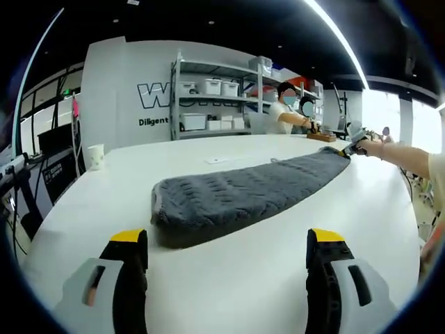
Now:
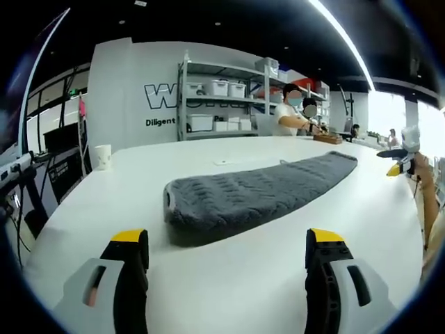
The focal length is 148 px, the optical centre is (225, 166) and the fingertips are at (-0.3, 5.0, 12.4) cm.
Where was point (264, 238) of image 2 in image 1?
[256, 238]
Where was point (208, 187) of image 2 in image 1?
[196, 187]
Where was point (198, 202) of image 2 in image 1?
[186, 203]
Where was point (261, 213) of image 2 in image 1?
[250, 213]
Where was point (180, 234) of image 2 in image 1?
[168, 235]
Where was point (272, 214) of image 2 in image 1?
[261, 214]
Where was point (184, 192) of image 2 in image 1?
[172, 192]
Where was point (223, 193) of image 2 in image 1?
[211, 193]
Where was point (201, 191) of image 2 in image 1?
[189, 191]
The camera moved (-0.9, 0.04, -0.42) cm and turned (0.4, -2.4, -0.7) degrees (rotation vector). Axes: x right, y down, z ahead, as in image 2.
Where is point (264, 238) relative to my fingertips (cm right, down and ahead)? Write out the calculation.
In image 1: (256, 238)
Lens distortion: too large to triangulate
Depth by eye: about 16.3 cm
Right of the camera: about 4.8 cm
Down from the camera: about 8.9 cm
Offset = (right, down, depth) - fingertips = (4.8, 8.9, 16.3) - (-0.3, 5.0, 12.4) = (5.1, 3.9, 3.9) cm
Between the fingers? no
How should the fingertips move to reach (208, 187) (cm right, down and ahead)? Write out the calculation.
In image 1: (196, 187)
Lens distortion: small
Corrected for the turn = (196, 187) rotated by (-0.4, 2.4, 0.7) degrees = (202, 188)
Shift in x = 202 - 208 = -6 px, too small to triangulate
Depth by eye: about 26.4 cm
Right of the camera: about -3.2 cm
Down from the camera: about 3.8 cm
Offset = (right, down, depth) - fingertips = (-3.2, 3.8, 26.4) - (-0.3, 5.0, 12.4) = (-2.9, -1.2, 14.0) cm
Between the fingers? no
